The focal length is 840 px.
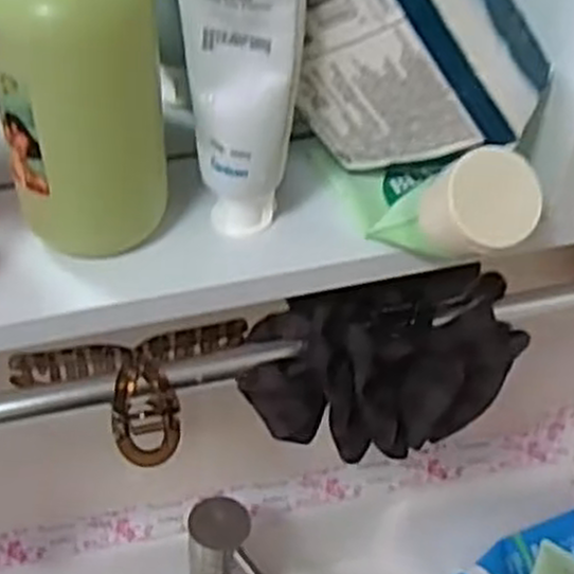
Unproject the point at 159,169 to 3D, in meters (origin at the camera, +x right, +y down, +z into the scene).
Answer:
(-0.059, -0.053, 0.388)

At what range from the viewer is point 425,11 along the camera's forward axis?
1.104 feet

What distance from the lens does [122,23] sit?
13.36 inches

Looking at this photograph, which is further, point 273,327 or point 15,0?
point 273,327

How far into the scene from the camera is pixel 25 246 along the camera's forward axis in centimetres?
39.5

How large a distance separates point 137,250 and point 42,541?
0.365 metres

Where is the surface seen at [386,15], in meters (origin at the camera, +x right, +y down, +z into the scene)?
(0.035, -0.101, 0.340)

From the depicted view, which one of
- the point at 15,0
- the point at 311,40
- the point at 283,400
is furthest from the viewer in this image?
the point at 283,400

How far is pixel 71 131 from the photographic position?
34.3 cm

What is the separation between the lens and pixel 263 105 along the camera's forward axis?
0.359m

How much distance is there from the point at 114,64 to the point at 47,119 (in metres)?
0.035

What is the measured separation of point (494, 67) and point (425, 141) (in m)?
0.041

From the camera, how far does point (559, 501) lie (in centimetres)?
75.8

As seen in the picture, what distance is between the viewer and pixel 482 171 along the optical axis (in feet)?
1.213

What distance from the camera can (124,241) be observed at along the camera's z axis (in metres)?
0.390

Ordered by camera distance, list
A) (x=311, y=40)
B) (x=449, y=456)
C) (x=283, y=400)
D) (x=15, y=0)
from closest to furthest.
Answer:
(x=15, y=0), (x=311, y=40), (x=283, y=400), (x=449, y=456)

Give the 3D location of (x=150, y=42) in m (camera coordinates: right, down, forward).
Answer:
(-0.057, -0.100, 0.354)

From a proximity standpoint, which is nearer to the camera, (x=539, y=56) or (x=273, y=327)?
(x=539, y=56)

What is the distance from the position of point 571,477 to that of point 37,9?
614mm

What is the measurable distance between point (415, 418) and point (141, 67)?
0.219 m

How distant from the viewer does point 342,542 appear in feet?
2.347

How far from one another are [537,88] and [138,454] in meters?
0.248

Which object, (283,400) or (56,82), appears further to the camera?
(283,400)
